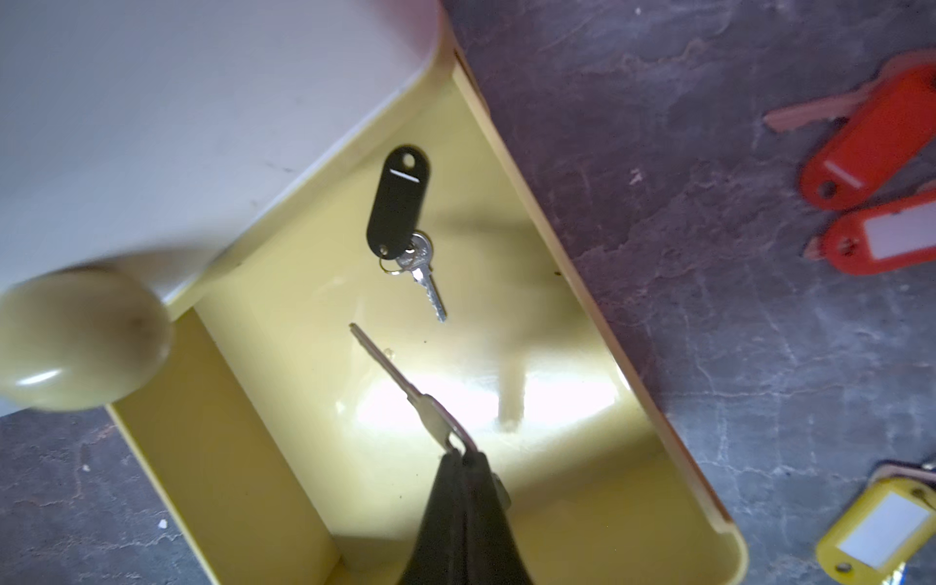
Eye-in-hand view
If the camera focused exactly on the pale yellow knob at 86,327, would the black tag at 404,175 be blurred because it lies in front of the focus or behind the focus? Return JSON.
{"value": "behind the focus"}

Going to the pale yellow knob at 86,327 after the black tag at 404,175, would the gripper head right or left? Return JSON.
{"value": "left"}

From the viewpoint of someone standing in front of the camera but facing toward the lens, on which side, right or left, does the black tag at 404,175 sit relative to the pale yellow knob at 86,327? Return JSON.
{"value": "left"}

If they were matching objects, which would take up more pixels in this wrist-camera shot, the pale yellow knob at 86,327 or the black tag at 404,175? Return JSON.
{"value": "the pale yellow knob"}

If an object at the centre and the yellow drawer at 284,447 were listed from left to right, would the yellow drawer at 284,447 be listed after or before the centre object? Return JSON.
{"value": "before"}

